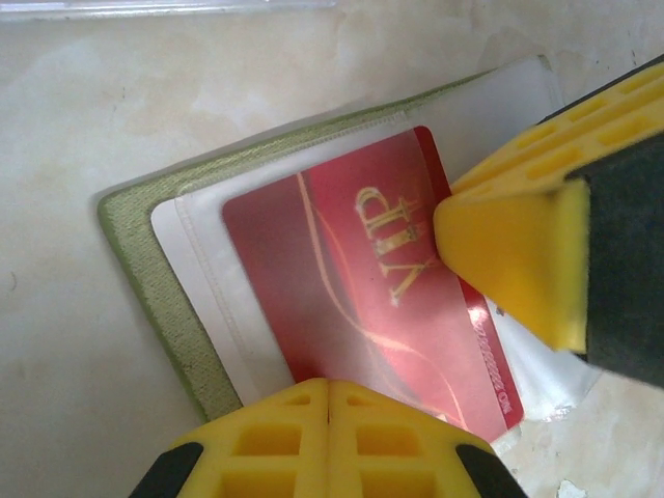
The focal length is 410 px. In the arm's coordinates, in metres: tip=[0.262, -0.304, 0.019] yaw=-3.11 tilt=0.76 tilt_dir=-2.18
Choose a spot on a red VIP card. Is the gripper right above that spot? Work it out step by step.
Red VIP card: pixel (342, 280)
Where the gripper would land: (317, 396)
Gap right in the image ≈ 0.003 m
Gap up in the image ≈ 0.028 m
Image right, in the arm's axes = (cos(yaw), sin(yaw)) = (cos(-3.11), sin(-3.11)) = (-1.000, -0.032)
Image up, in the arm's axes = (-sin(yaw), cos(yaw)) = (0.032, -1.000)
Move = gap right * image right + gap up * image up = 0.003 * (-1.000, -0.032) + 0.028 * (0.032, -1.000) = (-0.002, -0.028) m
Goal = tip + move = (0.262, -0.304) + (-0.002, -0.028) = (0.260, -0.332) m
Distance to move = sqrt((-0.002)^2 + (-0.028)^2) = 0.028 m
Lined up (within 0.02 m)? 0.028 >= 0.02, so no
